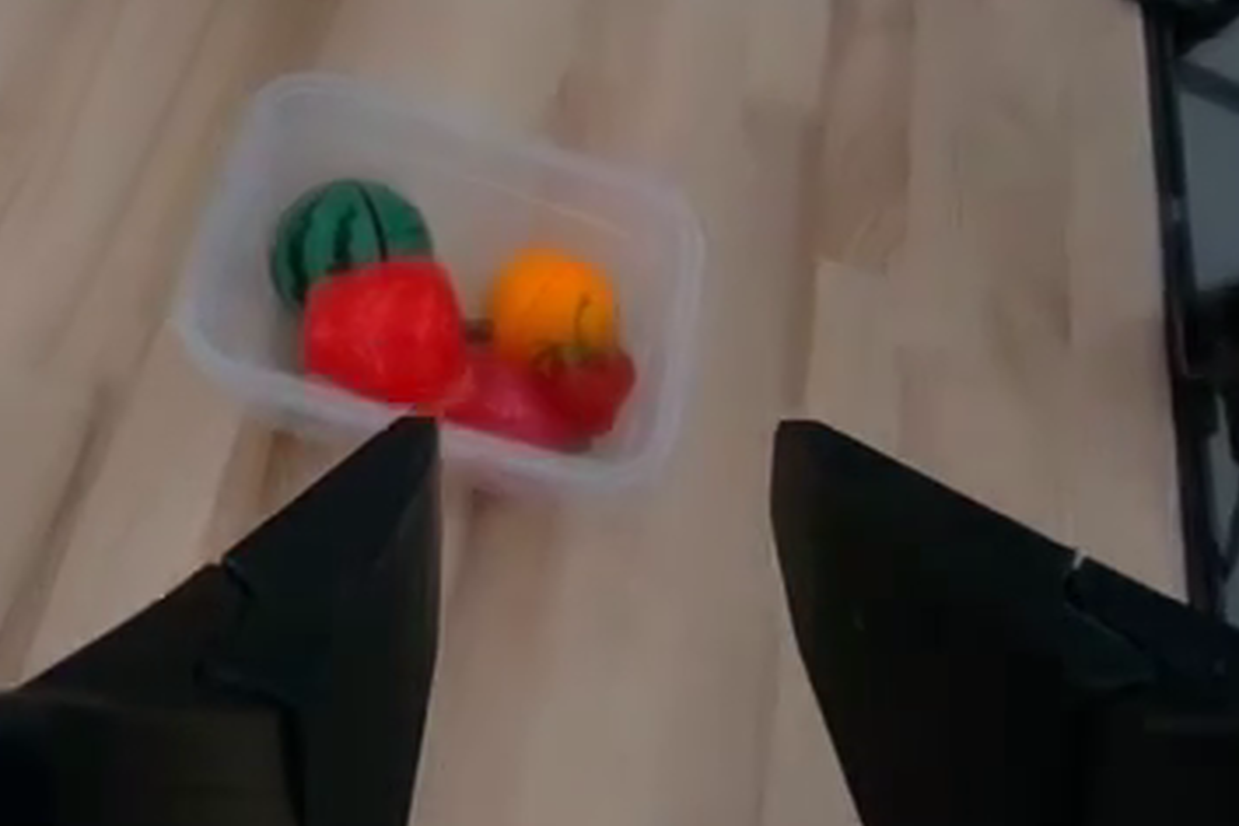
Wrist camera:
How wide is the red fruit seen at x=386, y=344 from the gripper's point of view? ~5.4 centimeters
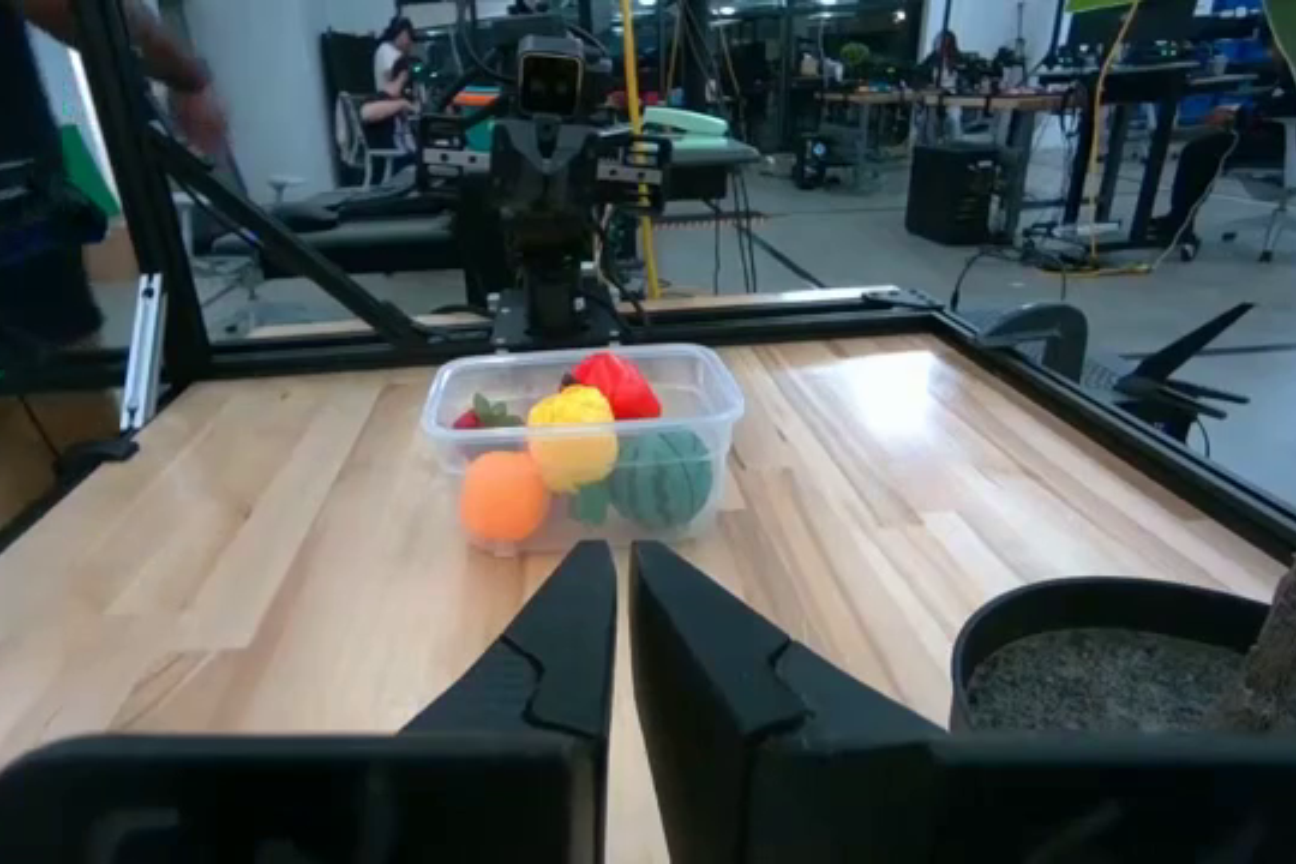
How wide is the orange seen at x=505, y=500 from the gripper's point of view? ~4.7 centimeters
